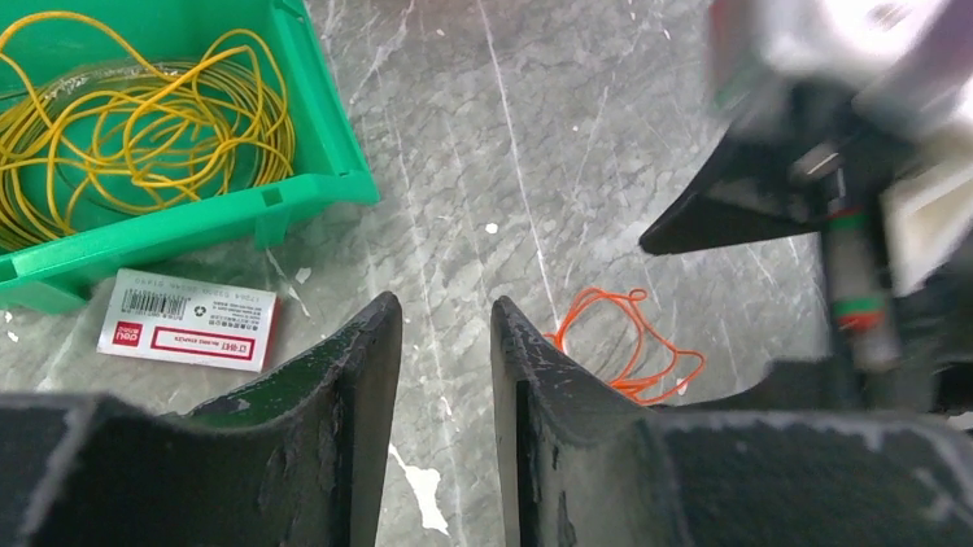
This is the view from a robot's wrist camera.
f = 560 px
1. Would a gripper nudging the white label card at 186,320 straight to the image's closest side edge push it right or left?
left
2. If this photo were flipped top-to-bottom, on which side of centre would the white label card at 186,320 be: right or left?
left
